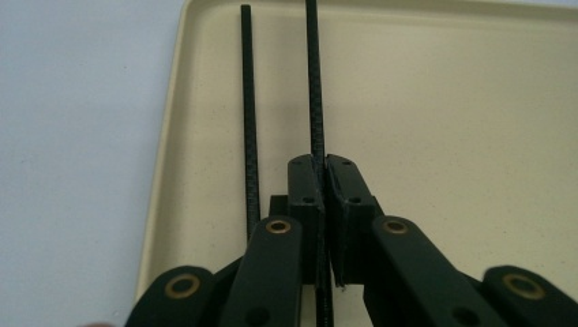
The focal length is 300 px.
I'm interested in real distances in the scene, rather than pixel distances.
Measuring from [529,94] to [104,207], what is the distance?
0.231 meters

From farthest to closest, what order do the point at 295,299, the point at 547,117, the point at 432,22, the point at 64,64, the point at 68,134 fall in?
the point at 432,22
the point at 547,117
the point at 64,64
the point at 68,134
the point at 295,299

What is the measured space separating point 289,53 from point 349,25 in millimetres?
53

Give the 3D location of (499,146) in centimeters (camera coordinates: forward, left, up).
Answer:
(15.0, -10.7, 0.9)

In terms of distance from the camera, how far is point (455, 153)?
5.67 inches

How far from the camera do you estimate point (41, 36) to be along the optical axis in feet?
0.514

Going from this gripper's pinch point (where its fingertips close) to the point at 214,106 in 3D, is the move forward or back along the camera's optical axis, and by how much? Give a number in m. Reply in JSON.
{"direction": "forward", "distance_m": 0.027}

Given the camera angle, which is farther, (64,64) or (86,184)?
(64,64)

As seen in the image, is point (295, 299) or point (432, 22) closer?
point (295, 299)

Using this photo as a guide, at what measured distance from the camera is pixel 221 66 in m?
0.156

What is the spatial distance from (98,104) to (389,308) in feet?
0.470

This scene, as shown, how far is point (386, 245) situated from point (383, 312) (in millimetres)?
16

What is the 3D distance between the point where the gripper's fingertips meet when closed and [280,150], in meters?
0.026

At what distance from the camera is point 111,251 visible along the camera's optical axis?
101 mm

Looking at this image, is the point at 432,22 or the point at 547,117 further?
the point at 432,22

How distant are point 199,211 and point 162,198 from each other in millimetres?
14

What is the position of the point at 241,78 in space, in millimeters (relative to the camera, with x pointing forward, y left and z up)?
(153, 25, 44)

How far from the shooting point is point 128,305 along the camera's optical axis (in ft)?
0.306

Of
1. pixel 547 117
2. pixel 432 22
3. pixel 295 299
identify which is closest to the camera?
pixel 295 299

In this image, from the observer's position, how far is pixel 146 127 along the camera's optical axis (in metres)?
0.132

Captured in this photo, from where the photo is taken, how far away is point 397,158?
13.8 cm

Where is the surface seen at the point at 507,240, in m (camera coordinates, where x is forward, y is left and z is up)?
(0.122, -0.091, -0.032)

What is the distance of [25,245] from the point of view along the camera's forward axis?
9.9cm

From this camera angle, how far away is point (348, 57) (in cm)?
17.4

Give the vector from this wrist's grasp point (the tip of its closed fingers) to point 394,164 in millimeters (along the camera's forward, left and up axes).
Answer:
(22, -39, 7)

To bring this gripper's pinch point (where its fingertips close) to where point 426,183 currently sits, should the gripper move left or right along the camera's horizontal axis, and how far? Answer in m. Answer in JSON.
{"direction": "right", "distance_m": 0.052}

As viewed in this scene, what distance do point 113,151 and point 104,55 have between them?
6.5 cm
